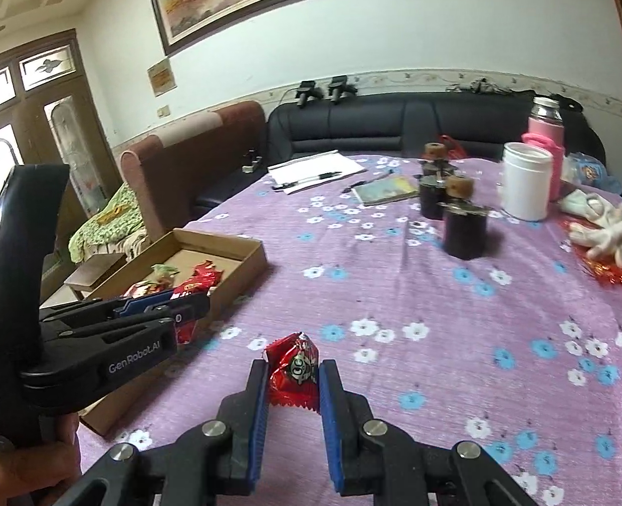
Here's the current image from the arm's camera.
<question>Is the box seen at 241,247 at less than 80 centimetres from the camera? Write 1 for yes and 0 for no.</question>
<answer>1</answer>
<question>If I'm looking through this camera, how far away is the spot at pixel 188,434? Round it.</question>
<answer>7 centimetres</answer>
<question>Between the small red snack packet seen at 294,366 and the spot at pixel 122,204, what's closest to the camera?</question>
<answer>the small red snack packet seen at 294,366</answer>
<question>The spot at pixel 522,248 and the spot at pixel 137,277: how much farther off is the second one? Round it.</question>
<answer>12 centimetres</answer>
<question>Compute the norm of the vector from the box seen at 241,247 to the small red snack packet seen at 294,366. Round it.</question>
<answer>31 centimetres</answer>
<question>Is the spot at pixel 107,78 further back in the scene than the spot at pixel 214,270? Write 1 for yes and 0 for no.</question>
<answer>1</answer>
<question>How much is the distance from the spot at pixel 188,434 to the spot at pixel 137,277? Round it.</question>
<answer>44 centimetres</answer>
